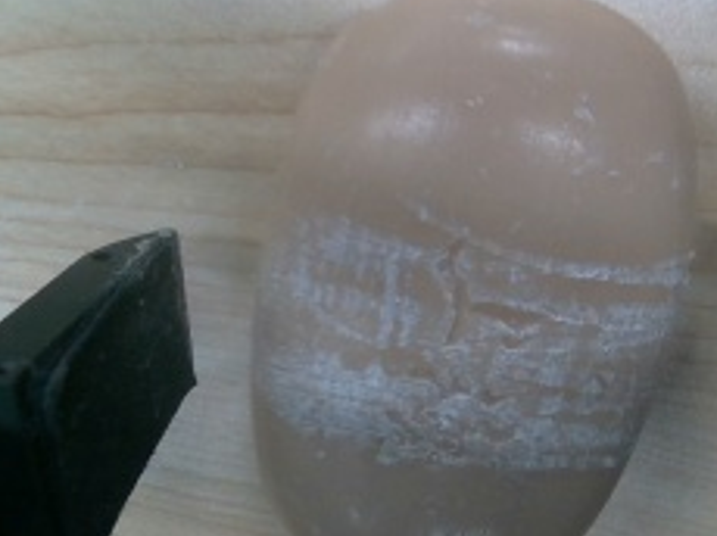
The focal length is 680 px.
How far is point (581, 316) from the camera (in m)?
0.078
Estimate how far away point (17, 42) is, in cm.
10.2
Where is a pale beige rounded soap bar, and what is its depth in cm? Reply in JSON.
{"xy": [472, 278], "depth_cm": 7.6}
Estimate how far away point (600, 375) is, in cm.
8.0
